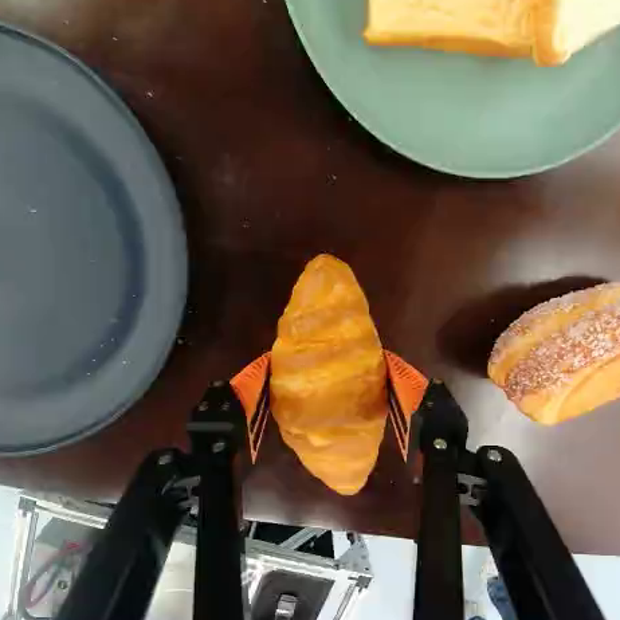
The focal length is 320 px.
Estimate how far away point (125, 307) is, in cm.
20.3
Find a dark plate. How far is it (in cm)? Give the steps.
Position in the image: (14, 238)
Edge pixels: (37, 39), (37, 452)
Size in the image = 452 - 39 = 413 px
True size ~ 24.5 cm
Depth = focal length * true size / size in the image = 320 * 24.5 / 413 = 19.0 cm
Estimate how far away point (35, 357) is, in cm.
20.5
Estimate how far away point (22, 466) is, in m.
0.222
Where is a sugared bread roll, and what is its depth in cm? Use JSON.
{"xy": [604, 350], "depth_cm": 17.9}
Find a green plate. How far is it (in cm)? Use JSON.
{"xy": [477, 130], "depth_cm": 19.9}
